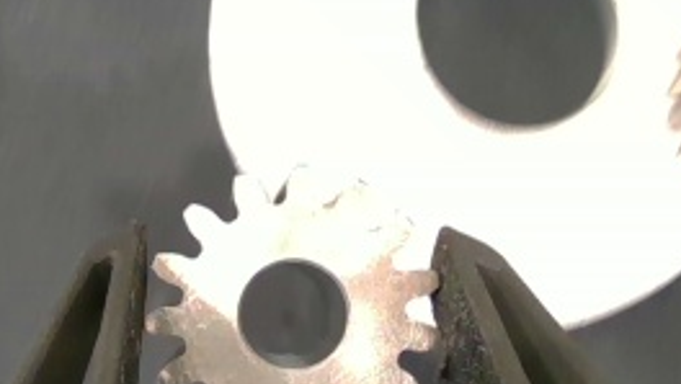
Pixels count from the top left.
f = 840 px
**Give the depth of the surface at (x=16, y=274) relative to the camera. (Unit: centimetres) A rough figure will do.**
19 centimetres

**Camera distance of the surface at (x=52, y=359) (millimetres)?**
90 millimetres

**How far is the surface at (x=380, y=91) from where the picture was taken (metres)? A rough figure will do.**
0.20 metres

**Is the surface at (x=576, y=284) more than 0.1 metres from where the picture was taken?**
yes

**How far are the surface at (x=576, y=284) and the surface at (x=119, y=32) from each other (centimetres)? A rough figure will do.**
12 centimetres

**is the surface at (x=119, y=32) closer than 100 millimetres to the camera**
no

